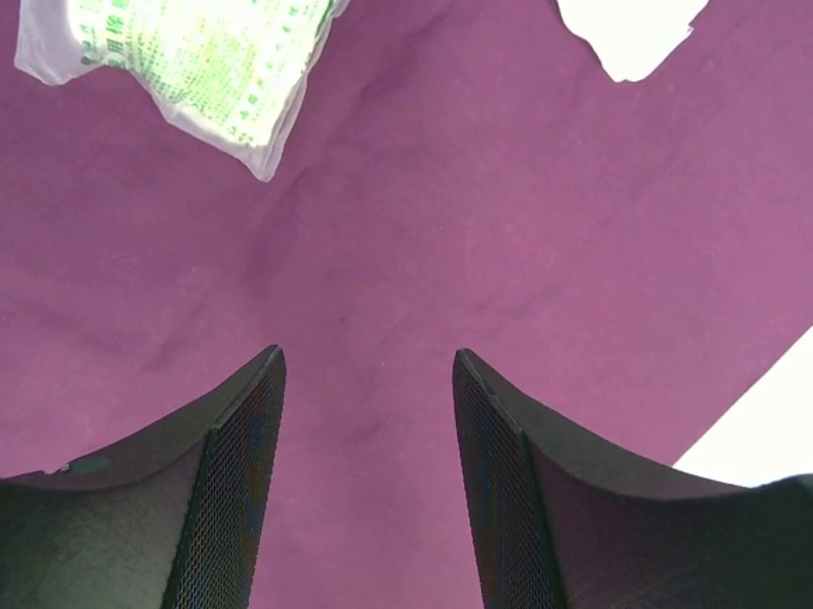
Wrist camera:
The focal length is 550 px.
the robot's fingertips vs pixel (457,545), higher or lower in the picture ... higher
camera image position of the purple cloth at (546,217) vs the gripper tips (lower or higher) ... higher
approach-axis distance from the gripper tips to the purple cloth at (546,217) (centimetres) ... 14
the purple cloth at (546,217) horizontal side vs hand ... right
